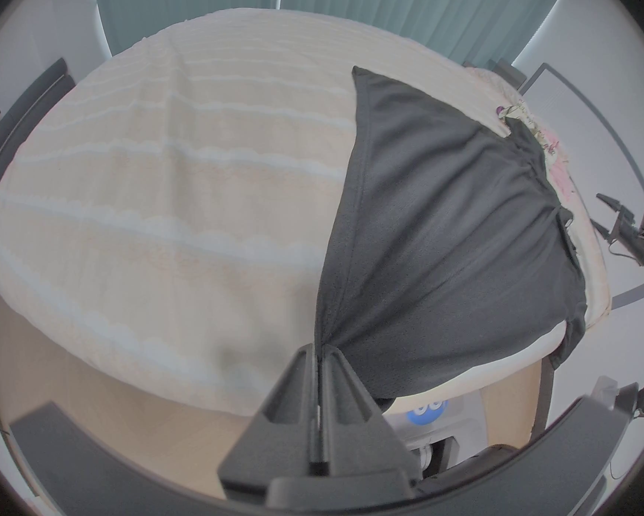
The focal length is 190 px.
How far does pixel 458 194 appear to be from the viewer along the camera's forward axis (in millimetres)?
165

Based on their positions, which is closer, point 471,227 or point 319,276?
point 319,276

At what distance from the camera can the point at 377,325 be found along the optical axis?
0.12 metres

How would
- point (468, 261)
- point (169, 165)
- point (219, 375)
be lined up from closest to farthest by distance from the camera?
1. point (219, 375)
2. point (169, 165)
3. point (468, 261)

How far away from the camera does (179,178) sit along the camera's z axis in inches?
4.71

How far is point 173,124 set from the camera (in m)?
0.14

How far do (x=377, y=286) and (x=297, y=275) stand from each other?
2.15 inches

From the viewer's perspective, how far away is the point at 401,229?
0.14 m

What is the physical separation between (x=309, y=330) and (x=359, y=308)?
0.04 metres

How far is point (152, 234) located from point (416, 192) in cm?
21.1

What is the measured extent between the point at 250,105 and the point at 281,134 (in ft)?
0.21

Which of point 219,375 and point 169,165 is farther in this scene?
point 169,165

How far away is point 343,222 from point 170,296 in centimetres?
12.3

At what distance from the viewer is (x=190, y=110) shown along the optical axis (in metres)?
0.14

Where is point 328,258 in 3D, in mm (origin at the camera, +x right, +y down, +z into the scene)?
(4, 0, 123)

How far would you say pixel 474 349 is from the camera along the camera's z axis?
0.14 m

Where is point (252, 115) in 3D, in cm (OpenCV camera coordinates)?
(-6.9, -14.2, 15.7)

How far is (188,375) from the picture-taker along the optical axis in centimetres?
8.6

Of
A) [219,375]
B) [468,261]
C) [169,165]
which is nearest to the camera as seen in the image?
[219,375]

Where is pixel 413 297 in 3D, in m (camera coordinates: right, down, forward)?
(0.068, 0.030, 0.135)

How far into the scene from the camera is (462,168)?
184mm

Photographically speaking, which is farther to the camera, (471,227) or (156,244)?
(471,227)

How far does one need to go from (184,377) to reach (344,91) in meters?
0.33
